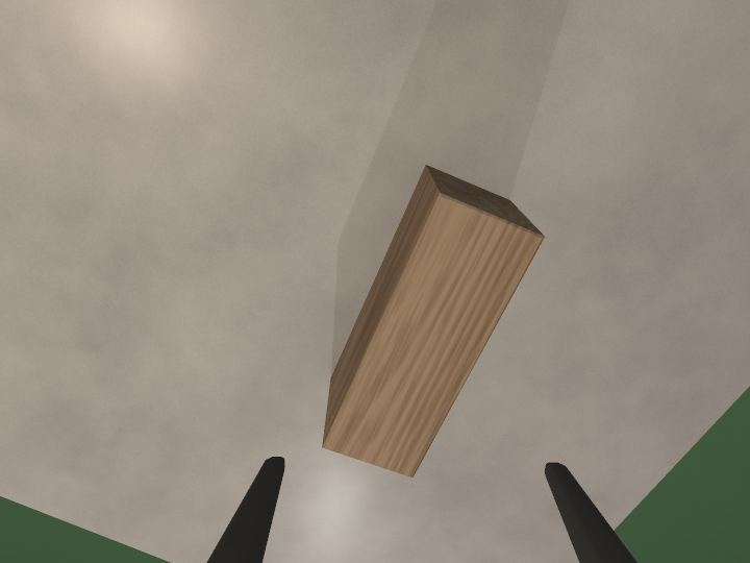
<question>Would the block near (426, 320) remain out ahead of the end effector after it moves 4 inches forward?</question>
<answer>no</answer>
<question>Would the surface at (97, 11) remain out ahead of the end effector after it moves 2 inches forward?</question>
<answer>yes</answer>
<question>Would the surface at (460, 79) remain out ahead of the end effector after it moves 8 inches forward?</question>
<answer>no</answer>
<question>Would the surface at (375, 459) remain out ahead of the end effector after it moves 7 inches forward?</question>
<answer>no</answer>
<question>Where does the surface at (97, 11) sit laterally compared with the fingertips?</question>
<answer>About 12 centimetres left, I think.</answer>
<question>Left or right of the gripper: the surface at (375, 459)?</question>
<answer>It's left for the surface at (375, 459).</answer>
